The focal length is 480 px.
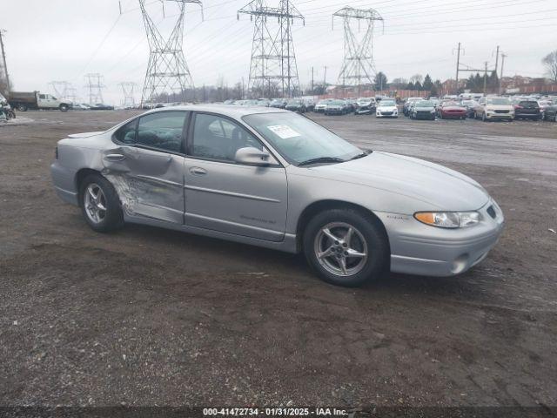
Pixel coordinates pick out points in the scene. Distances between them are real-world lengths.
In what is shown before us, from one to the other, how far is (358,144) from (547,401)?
1407 cm

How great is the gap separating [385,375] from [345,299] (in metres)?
1.07

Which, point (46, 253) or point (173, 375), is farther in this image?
point (46, 253)

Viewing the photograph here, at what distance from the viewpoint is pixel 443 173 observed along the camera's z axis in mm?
4656

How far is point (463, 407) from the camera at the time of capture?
259cm

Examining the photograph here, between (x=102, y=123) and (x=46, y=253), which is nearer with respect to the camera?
(x=46, y=253)

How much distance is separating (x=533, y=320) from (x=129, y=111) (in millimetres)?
57041

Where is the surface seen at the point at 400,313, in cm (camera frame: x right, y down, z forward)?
(93, 80, 365)

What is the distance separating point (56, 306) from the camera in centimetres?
372

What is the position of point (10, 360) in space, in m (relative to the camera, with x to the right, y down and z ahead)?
(-1.68, 0.95, 3.02)

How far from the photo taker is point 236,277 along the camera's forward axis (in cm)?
431

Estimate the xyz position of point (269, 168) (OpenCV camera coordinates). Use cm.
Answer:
(-8, -37, 436)

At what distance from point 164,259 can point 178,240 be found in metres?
0.63

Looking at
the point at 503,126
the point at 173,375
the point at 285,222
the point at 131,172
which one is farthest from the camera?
the point at 503,126

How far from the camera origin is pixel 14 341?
322cm

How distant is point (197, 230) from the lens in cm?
484

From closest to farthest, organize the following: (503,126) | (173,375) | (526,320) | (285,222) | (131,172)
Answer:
(173,375) < (526,320) < (285,222) < (131,172) < (503,126)

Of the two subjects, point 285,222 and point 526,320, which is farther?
point 285,222

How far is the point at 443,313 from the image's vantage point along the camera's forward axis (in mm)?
3684

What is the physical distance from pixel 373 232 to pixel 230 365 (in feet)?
5.31

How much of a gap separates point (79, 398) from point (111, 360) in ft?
1.18

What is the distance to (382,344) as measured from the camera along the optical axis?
3195 mm

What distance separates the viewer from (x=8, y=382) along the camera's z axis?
2.80 metres
